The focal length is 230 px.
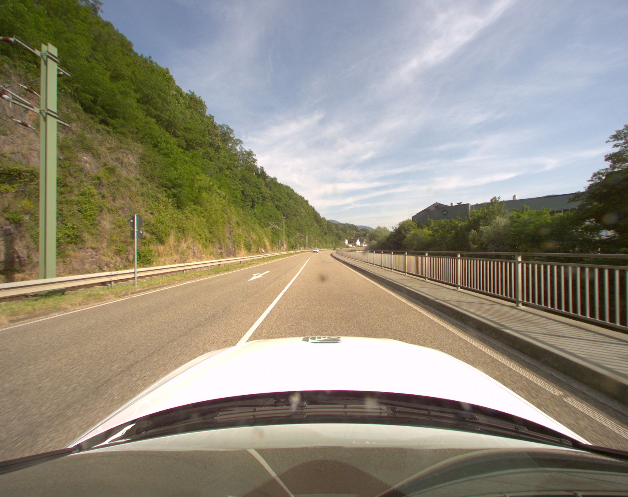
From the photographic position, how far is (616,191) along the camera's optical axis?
2502 centimetres

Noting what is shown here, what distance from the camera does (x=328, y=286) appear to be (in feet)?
30.8

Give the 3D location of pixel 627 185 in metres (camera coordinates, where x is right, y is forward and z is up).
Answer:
(32.90, 24.99, 6.43)

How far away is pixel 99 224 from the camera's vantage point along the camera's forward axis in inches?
630

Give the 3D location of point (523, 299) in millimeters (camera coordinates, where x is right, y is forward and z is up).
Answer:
(4514, 5162, -1142)

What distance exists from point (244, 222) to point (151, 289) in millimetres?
49083

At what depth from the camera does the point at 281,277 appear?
1273 centimetres

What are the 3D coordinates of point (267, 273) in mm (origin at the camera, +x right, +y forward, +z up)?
(-3166, 14580, -1609)

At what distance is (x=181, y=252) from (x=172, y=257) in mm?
1486

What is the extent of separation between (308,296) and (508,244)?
36.5 meters

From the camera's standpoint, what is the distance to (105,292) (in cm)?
742

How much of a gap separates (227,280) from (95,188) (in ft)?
45.4

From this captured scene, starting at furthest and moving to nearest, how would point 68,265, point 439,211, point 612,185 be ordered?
point 439,211 > point 612,185 > point 68,265

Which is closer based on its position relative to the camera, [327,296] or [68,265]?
[327,296]

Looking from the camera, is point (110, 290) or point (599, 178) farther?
point (599, 178)

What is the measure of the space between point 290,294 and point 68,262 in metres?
14.7

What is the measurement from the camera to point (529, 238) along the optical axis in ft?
97.9

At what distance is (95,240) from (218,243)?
20.0 meters

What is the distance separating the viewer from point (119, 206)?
18.6 metres

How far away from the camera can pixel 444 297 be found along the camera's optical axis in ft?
20.3

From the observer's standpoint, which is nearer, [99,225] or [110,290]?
[110,290]

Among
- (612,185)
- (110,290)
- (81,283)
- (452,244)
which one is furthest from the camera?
(452,244)

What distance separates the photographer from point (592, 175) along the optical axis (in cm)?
2884
